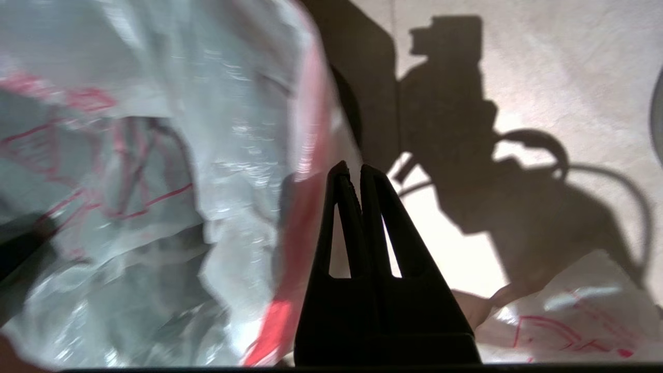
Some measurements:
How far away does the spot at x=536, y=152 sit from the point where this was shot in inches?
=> The camera is separated from the spot at x=536, y=152 by 12.9in.
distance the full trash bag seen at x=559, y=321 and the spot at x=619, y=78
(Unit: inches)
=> distance from the full trash bag seen at x=559, y=321 to the spot at x=619, y=78 is roughly 9.2in
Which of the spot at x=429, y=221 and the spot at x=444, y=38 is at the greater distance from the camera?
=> Between the spot at x=429, y=221 and the spot at x=444, y=38, the one lying at greater depth is the spot at x=429, y=221.
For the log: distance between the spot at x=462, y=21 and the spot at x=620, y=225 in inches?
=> The estimated distance from the spot at x=620, y=225 to the spot at x=462, y=21 is 10.0in.
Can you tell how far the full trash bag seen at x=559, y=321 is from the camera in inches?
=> By my estimate, the full trash bag seen at x=559, y=321 is 12.5in from the camera.
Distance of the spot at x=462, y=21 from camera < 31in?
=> Yes
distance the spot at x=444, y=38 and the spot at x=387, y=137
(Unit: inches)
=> The 3D distance between the spot at x=444, y=38 and the spot at x=387, y=137 comes to 4.5in.
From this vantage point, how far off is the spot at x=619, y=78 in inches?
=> In this image, the depth of the spot at x=619, y=78 is roughly 11.5in.
